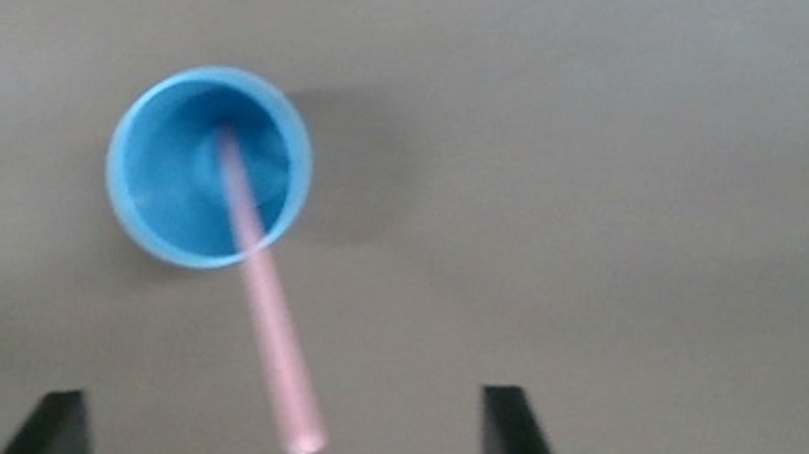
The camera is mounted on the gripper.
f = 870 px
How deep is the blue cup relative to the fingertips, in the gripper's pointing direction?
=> 0.247 m.
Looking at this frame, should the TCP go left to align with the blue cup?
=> Yes.
